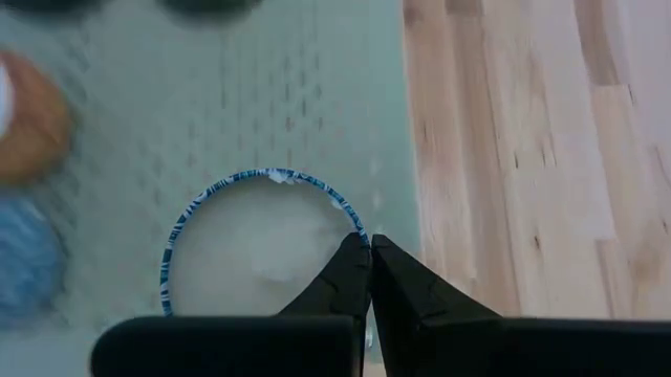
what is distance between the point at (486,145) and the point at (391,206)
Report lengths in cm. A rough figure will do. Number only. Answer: 21
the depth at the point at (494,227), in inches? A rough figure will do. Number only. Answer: 12
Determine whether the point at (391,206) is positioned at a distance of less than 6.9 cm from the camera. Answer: No.
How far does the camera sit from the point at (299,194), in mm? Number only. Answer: 110
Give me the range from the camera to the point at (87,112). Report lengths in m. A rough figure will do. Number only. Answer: 0.17
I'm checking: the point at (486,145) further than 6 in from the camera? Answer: Yes.
